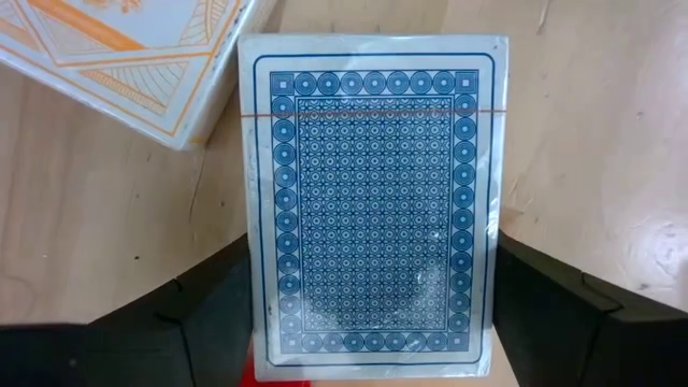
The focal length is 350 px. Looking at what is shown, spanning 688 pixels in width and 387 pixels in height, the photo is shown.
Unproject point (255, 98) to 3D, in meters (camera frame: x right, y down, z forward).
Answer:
(-0.021, -0.022, 0.083)

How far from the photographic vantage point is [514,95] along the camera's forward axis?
0.365 ft

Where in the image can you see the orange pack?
[128, 54]

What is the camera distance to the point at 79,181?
10.0 centimetres

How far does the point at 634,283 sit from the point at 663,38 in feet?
0.282

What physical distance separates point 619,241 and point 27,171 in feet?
0.635

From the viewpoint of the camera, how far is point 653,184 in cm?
12.2

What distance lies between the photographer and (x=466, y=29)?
10.5 centimetres

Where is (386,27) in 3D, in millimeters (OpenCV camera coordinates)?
(13, -48, 102)

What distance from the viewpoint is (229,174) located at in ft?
0.351

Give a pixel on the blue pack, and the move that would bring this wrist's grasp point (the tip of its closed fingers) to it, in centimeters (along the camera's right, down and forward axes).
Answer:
(370, 204), offset (-0.3, -1.5, -2.2)

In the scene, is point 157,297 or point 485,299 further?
point 485,299

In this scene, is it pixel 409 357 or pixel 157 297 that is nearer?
pixel 157 297

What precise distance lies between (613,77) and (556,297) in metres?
0.087

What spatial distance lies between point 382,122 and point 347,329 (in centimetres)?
5.4

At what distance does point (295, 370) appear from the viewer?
0.306ft

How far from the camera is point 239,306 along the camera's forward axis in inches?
3.24

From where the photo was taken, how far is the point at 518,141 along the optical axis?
114mm

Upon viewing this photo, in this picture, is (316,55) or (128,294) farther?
(128,294)
